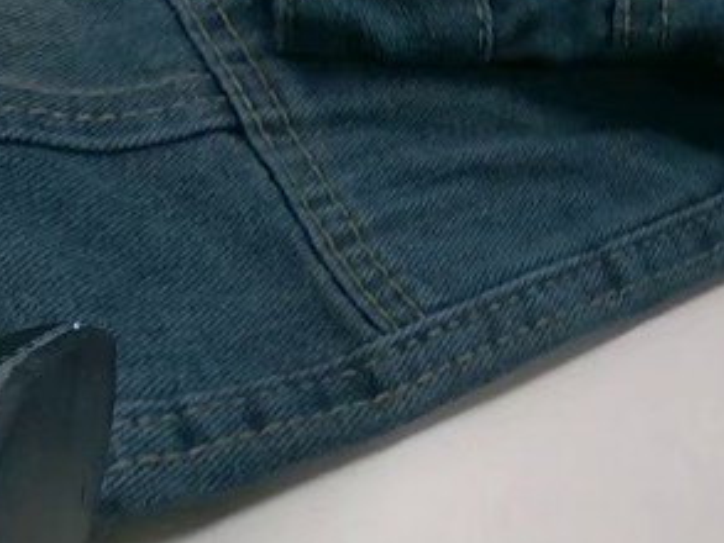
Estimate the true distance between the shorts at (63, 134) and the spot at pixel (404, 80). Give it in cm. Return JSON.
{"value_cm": 6.7}
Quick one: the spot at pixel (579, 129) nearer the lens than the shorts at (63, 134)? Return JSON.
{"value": false}
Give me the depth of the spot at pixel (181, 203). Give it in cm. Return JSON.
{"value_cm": 17.1}
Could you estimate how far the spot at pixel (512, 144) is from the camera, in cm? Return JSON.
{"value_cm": 19.8}
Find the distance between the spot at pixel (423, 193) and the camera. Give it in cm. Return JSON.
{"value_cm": 18.8}
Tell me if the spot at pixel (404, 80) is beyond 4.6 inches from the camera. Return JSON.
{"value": true}
